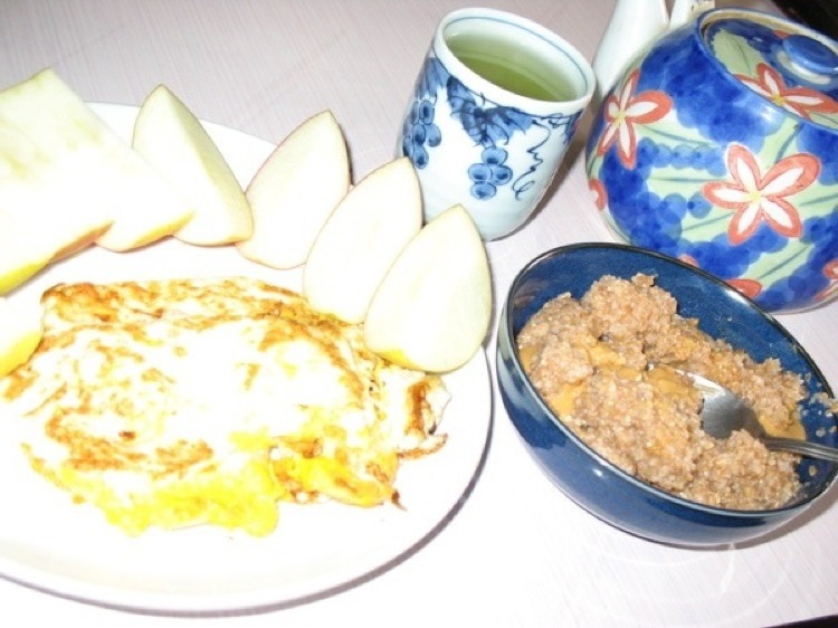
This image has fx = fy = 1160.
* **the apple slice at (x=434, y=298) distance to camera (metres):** 0.425
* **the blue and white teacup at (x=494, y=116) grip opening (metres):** 0.065
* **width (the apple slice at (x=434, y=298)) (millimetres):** 42
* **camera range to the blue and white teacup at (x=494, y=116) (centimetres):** 43.9
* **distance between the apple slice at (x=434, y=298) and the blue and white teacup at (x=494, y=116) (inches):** 2.9
